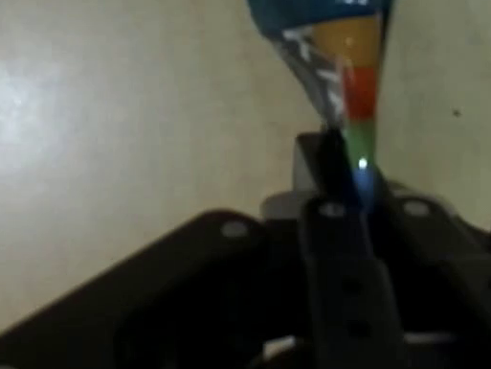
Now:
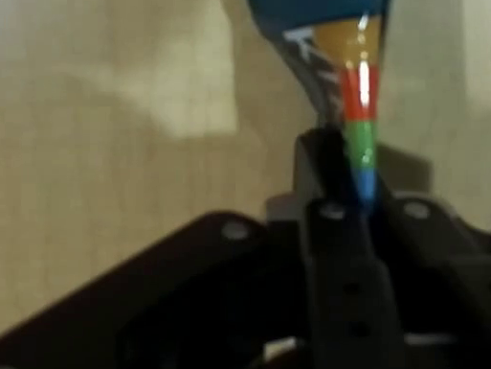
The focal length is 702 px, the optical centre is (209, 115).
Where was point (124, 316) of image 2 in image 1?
on the gripper
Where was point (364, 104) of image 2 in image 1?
moved
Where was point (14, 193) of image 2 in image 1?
out of view
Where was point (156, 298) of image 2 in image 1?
on the gripper
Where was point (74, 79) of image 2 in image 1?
hidden
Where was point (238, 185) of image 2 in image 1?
hidden
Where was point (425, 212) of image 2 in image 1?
on the gripper
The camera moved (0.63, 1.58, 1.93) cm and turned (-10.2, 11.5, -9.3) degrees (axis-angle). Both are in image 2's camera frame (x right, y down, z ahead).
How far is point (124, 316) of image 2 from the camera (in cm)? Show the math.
Same point in image 1: it moves with the camera, so can't triangulate
Depth by eye ≈ 9.7 cm
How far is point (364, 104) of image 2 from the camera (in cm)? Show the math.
Same point in image 1: it moved, so can't triangulate
Depth by eye ≈ 13.4 cm
